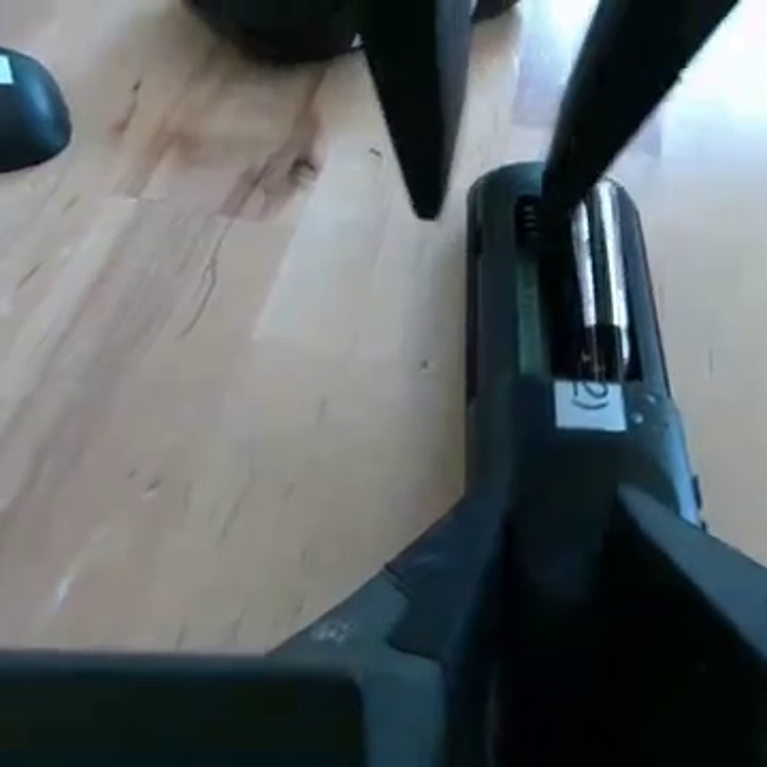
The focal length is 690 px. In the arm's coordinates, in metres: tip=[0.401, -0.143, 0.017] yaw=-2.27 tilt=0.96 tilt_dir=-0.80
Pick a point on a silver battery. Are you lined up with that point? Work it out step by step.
Silver battery: pixel (597, 273)
Going straight down, the gripper lands at: (538, 508)
Offset right in the image ≈ 0.014 m
Offset up in the image ≈ 0.051 m
Image right, in the arm's axes = (cos(yaw), sin(yaw)) = (cos(-2.27), sin(-2.27)) = (-0.644, -0.765)
Image up, in the arm's axes = (-sin(yaw), cos(yaw)) = (0.765, -0.644)
Move = offset right × image right + offset up × image up = 0.014 × (-0.644, -0.765) + 0.051 × (0.765, -0.644) = (0.030, -0.044) m
Goal = tip + move = (0.401, -0.143) + (0.030, -0.044) = (0.431, -0.187) m
Length of the move = √(0.030² + (-0.044)²) = 0.053 m
Lined up (within 0.02 m)? 0.053 ≥ 0.02, so no
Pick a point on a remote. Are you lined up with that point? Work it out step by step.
Remote: pixel (559, 320)
Going straight down, the gripper lands at: (538, 508)
Offset right in the image ≈ 0.006 m
Offset up in the image ≈ 0.041 m
Image right, in the arm's axes = (cos(yaw), sin(yaw)) = (cos(-2.27), sin(-2.27)) = (-0.644, -0.765)
Image up, in the arm's axes = (-sin(yaw), cos(yaw)) = (0.765, -0.644)
Move = offset right × image right + offset up × image up = 0.006 × (-0.644, -0.765) + 0.041 × (0.765, -0.644) = (0.028, -0.031) m
Goal = tip + move = (0.401, -0.143) + (0.028, -0.031) = (0.429, -0.174) m
Length of the move = √(0.028² + (-0.031)²) = 0.042 m
Lined up (within 0.02 m)? 0.042 ≥ 0.02, so no
